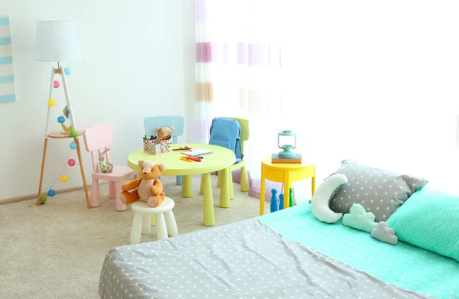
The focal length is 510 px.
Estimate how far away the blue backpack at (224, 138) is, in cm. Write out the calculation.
Opposite edges: (235, 119), (235, 163)
Real size ≈ 36.5 cm
Size in pixels = 163 - 119 = 44 px
Depth = focal length * real size / size in pixels = 510 * 36.5 / 44 = 423.1 cm
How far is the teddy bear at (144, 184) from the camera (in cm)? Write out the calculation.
Opposite edges: (150, 160), (150, 206)
Real size ≈ 28.9 cm
Size in pixels = 206 - 160 = 46 px
Depth = focal length * real size / size in pixels = 510 * 28.9 / 46 = 320.4 cm
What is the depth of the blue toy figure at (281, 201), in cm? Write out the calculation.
Opposite edges: (281, 193), (281, 209)
Real size ≈ 10.6 cm
Size in pixels = 209 - 193 = 16 px
Depth = focal length * real size / size in pixels = 510 * 10.6 / 16 = 337.9 cm
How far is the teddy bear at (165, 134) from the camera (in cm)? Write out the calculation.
Opposite edges: (155, 130), (173, 130)
Real size ≈ 15.2 cm
Size in pixels = 173 - 155 = 18 px
Depth = focal length * real size / size in pixels = 510 * 15.2 / 18 = 430.7 cm
